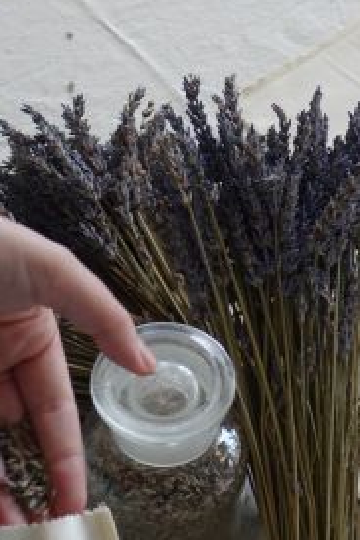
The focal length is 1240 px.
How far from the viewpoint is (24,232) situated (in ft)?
2.83

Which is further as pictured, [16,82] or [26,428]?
[16,82]

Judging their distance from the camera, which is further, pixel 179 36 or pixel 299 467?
pixel 179 36

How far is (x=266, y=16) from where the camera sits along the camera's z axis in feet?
4.27

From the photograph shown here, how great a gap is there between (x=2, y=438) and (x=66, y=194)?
7.9 inches

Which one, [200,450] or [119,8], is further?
[119,8]

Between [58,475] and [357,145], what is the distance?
34cm

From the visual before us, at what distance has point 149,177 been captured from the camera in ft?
3.22

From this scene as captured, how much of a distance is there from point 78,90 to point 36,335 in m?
0.41

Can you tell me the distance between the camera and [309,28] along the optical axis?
4.23 feet

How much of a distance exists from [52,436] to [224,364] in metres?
0.13

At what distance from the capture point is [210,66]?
126 cm

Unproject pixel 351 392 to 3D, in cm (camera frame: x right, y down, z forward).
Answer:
(12, 9, 90)

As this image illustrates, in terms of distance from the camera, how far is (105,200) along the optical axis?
99cm

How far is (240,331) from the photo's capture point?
3.07 ft

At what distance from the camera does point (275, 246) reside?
3.00 ft

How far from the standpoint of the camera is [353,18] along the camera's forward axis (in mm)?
1297

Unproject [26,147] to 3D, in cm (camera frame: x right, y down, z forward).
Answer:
(-12, -10, 99)

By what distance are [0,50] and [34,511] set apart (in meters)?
0.61

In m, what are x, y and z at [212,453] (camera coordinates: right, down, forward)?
(0.02, 0.13, 0.85)

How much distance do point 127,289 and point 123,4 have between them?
1.44 ft
